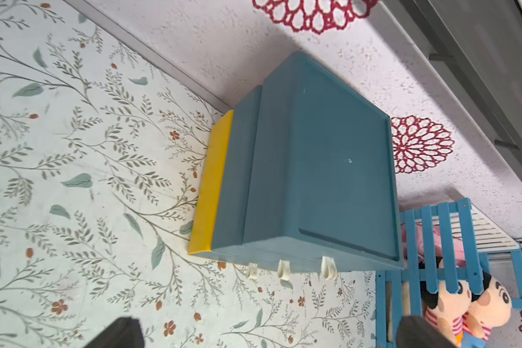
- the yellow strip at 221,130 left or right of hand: Left
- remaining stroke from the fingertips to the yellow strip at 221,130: 35.6 centimeters
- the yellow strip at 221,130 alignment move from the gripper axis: Left: 8.5 centimeters and down: 6.0 centimeters
